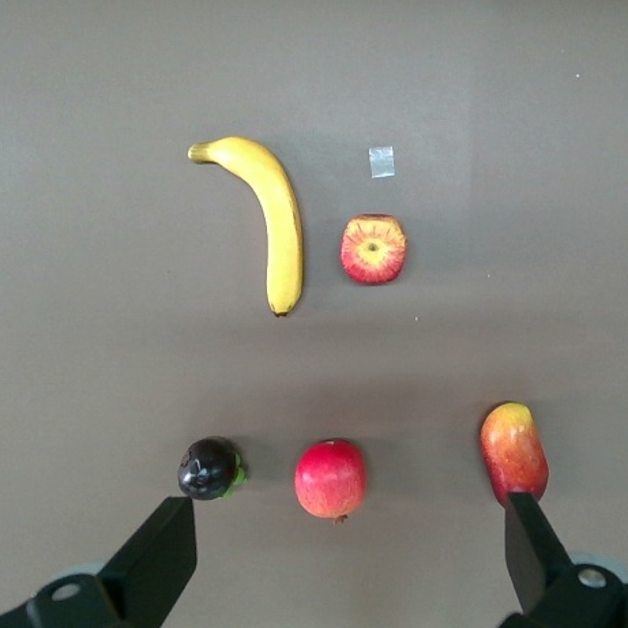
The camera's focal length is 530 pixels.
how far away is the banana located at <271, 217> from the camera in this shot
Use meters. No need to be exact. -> Approximately 0.52 m.
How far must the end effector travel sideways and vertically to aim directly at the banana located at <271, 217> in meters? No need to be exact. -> About 0.10 m to the left and 0.12 m up.
